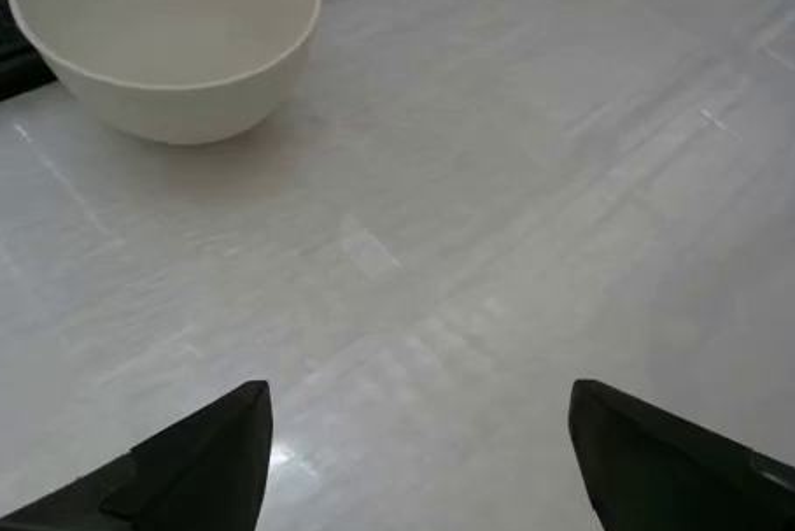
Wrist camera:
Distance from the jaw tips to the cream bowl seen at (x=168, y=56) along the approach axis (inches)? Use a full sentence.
Projected onto the approach axis, the distance from the fingertips to the cream bowl seen at (x=168, y=56) comes to 10.5 inches.

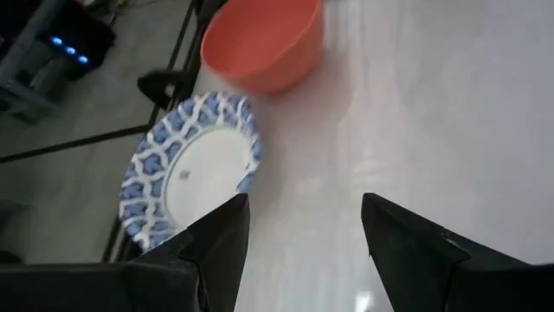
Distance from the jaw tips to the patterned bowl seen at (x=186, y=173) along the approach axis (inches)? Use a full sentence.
Projected onto the approach axis, the distance from the fingertips to the patterned bowl seen at (x=186, y=173) comes to 9.4 inches.

